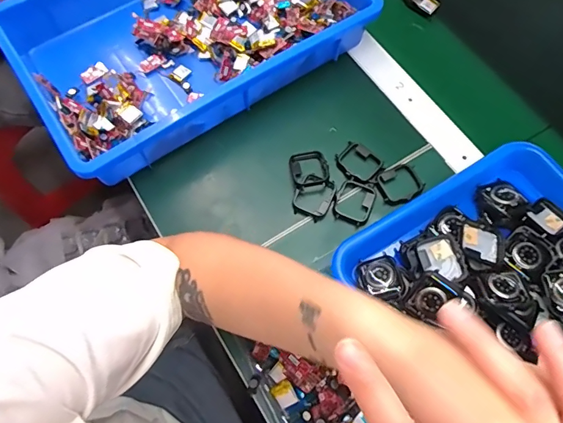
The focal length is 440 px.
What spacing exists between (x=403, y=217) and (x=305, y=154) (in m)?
0.122

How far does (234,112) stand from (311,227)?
154 millimetres

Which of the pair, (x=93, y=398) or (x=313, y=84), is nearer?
(x=93, y=398)

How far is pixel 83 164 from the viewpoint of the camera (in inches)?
15.90

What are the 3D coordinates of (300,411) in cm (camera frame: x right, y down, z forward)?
(1.6, 16.7, 36.6)

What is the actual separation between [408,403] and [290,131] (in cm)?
34.5

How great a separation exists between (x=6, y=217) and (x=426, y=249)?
1.420 metres

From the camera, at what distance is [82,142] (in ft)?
1.422

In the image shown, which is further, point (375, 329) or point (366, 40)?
point (366, 40)

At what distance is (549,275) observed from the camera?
381mm

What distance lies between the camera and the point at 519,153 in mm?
425

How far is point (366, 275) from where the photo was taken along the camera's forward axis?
1.282 ft

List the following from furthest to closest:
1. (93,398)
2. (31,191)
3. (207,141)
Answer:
(31,191), (207,141), (93,398)

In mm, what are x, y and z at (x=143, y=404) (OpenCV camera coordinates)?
(-157, 219, 497)

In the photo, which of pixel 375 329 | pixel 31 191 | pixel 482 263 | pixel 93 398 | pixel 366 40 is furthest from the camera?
pixel 31 191

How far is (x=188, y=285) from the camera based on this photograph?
1.033ft

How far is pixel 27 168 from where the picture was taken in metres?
1.292

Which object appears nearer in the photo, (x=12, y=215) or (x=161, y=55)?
(x=161, y=55)

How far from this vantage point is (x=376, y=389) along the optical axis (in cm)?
18.1

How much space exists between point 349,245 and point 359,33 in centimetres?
26.0

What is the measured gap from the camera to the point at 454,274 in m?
0.376

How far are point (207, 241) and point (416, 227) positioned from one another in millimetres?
201

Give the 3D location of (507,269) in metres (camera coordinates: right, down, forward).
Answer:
(0.199, 0.051, 0.384)
